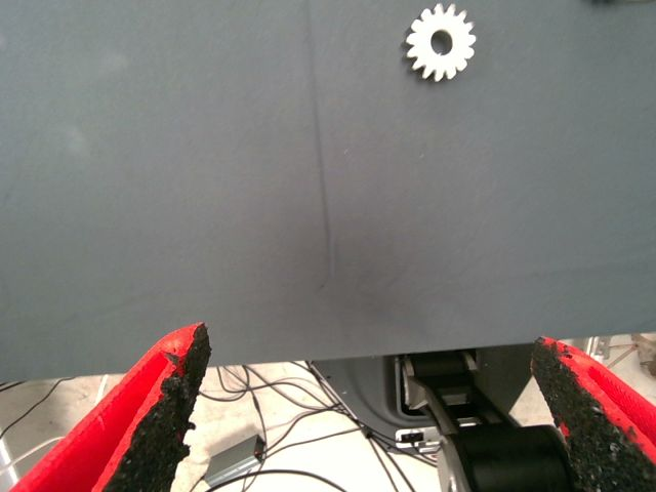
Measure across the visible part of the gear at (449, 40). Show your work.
Physical size ≈ 4.3 cm
Edge pixels: (409, 44), (475, 39)
Apparent size = √((475 − 409)² + (44 − 39)²) = 66 px
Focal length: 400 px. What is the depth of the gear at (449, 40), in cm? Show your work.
Depth = focal length × physical size / apparent size = 400 × 4.3 / 66 = 26.1 cm
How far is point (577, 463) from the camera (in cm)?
8.0
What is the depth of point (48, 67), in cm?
26.8
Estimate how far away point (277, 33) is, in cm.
26.4
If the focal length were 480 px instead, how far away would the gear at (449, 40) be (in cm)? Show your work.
Depth = focal length × physical size / apparent size = 480 × 4.3 / 66 = 31.3 cm
